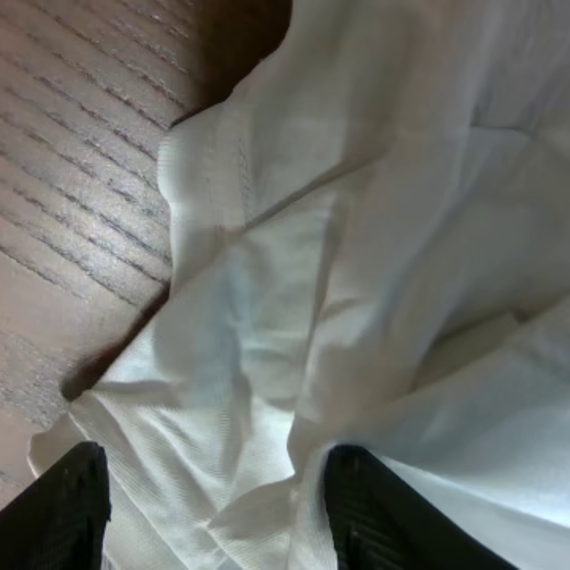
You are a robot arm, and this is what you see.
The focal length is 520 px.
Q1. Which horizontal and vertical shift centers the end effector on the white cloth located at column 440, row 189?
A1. 0.044 meters right, then 0.045 meters up.

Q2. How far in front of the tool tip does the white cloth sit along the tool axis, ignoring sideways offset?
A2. Approx. 0.028 meters.

